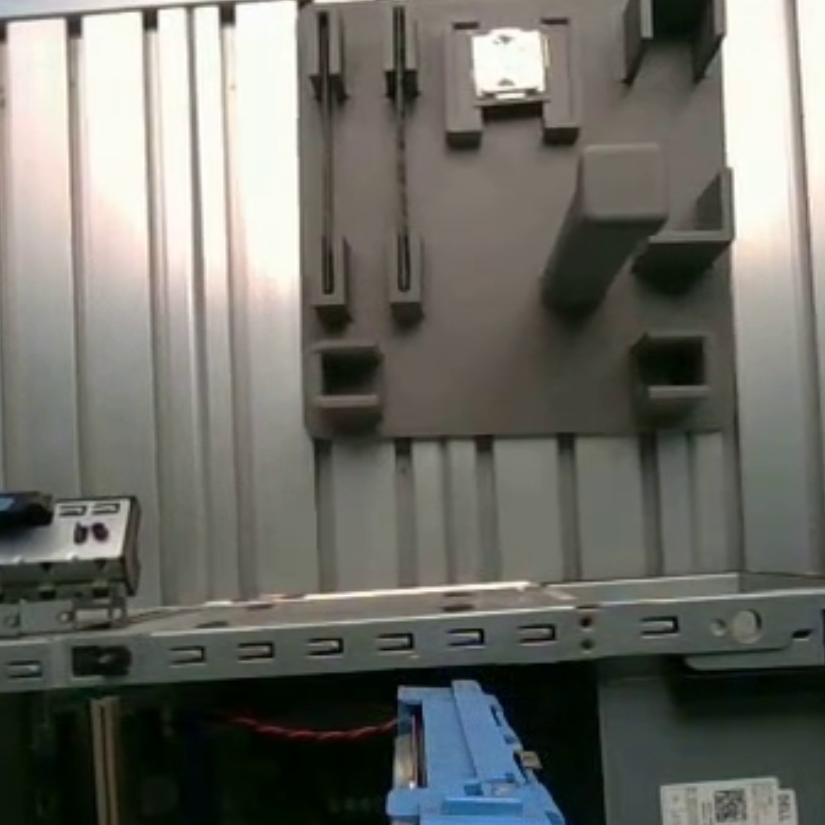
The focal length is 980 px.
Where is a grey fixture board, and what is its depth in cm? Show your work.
Position in the image: (519, 190)
Edges: (303, 208), (731, 202)
Span in the image = √((731 - 303)² + (208 - 202)²) = 428 px
Real span ≈ 20.1 cm
Depth = focal length × real span / span in the image = 980 × 20.1 / 428 = 46.0 cm
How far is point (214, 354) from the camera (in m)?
0.485
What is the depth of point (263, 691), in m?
0.459
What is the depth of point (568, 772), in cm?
43.2
